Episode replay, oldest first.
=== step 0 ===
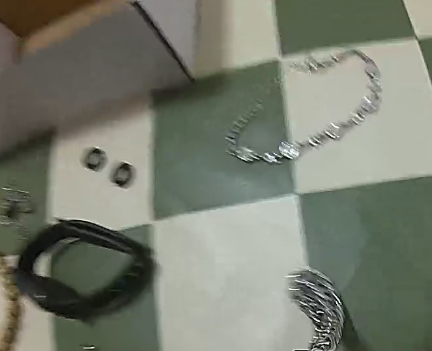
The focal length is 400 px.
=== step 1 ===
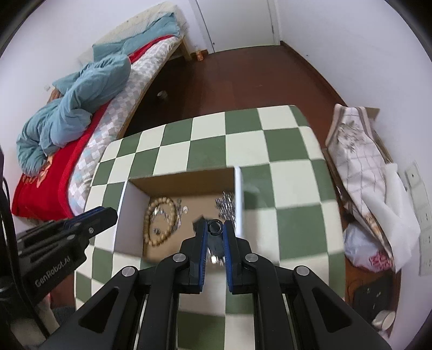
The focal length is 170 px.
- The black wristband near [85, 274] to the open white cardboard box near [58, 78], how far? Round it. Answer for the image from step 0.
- about 0.11m
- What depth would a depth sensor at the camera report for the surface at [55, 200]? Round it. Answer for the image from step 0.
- about 0.24m
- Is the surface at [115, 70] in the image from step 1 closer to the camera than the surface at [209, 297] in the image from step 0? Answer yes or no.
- no
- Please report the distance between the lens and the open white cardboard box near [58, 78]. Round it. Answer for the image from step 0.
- about 0.22m
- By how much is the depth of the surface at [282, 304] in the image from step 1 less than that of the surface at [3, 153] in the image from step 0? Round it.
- 0.24m
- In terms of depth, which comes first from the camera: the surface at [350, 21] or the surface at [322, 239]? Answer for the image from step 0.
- the surface at [322, 239]
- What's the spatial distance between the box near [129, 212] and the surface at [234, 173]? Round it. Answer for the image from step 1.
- about 0.18m
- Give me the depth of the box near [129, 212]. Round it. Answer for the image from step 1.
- about 0.25m
